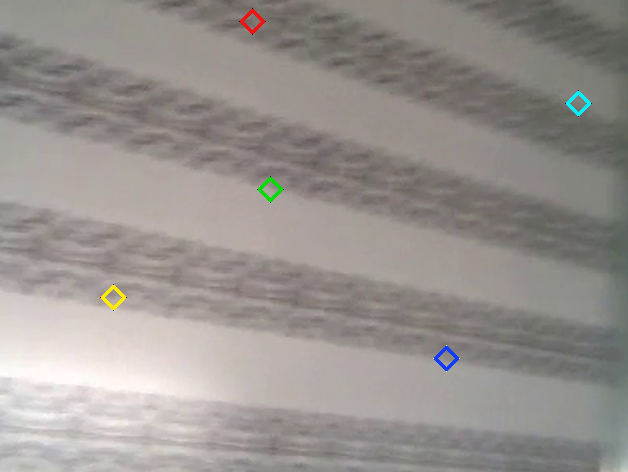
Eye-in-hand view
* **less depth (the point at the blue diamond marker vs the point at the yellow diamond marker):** the point at the yellow diamond marker
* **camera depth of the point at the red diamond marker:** 61 cm
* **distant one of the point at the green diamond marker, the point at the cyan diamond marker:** the point at the cyan diamond marker
